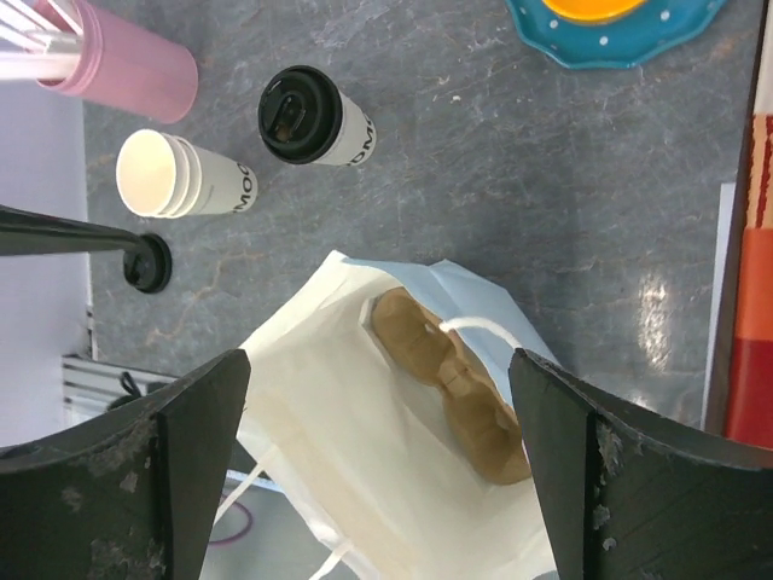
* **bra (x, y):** Not visible
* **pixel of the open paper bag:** [352, 448]
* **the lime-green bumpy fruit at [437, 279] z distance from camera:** No lime-green bumpy fruit in view
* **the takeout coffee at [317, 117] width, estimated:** 12 cm
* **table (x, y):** [544, 195]
